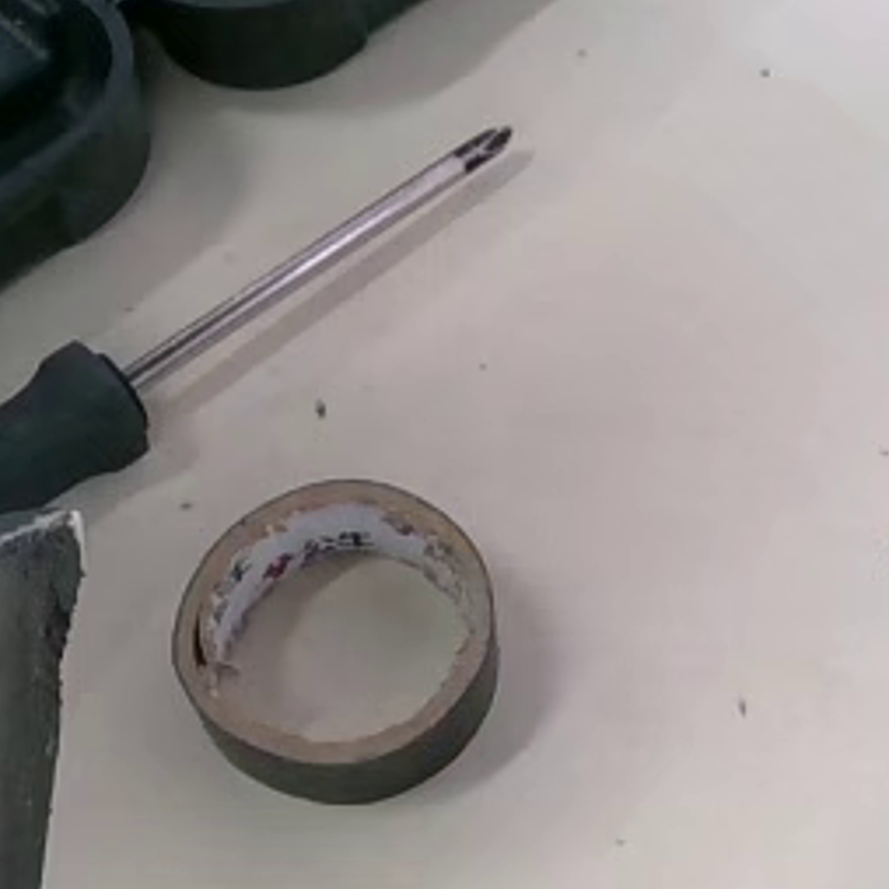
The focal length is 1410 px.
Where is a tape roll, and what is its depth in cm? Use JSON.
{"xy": [341, 516], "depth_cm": 23.3}
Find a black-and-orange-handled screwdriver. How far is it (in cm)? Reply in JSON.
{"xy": [78, 421], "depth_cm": 24.3}
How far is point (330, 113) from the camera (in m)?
0.29
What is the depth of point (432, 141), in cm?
28.9
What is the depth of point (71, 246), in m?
0.28
